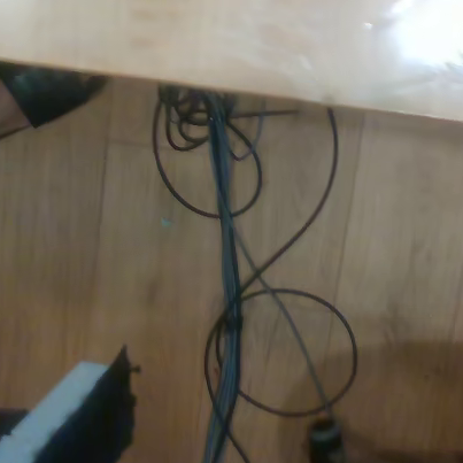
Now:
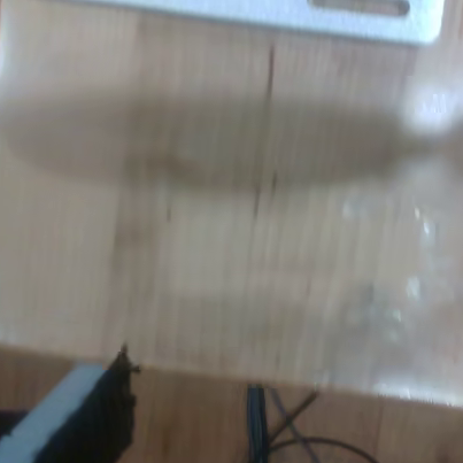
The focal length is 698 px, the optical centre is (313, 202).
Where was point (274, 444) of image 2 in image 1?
[245, 294]
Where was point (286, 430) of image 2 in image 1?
[256, 281]
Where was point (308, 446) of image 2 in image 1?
[276, 296]
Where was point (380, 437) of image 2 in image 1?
[338, 287]
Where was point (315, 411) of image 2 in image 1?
[281, 266]
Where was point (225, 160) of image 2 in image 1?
out of view
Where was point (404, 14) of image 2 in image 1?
out of view
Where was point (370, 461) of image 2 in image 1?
[330, 308]
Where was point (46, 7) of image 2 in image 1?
out of view
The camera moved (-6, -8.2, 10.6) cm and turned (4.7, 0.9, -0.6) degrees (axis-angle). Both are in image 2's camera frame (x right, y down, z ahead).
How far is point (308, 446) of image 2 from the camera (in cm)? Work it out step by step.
Same point in image 1: (276, 296)
Lens distortion: small
With the camera's turn undone = (276, 296) rotated by (-4.7, -0.9, 0.6) degrees = (263, 355)
Parallax in y = 355 - 446 = -91 px
Pixels from centre = 355 - 202 = 153 px
Depth = (focal length * move down - pixels from centre * move ahead) / parallax = (698 * (-8.2) - 153 * 10.6) / (-91) = (-5723.6 - 1621.8) / (-91) = -7345.4 / (-91) = 80.7 cm
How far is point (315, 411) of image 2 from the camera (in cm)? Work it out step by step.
Same point in image 1: (281, 266)
Lens distortion: small
With the camera's turn undone = (281, 266) rotated by (-4.7, -0.9, 0.6) degrees = (269, 324)
Parallax in y = 324 - 411 = -87 px
Pixels from centre = 324 - 202 = 122 px
Depth = (focal length * move down - pixels from centre * move ahead) / parallax = (698 * (-8.2) - 122 * 10.6) / (-87) = (-5723.6 - 1293.2) / (-87) = -7016.8 / (-87) = 80.7 cm
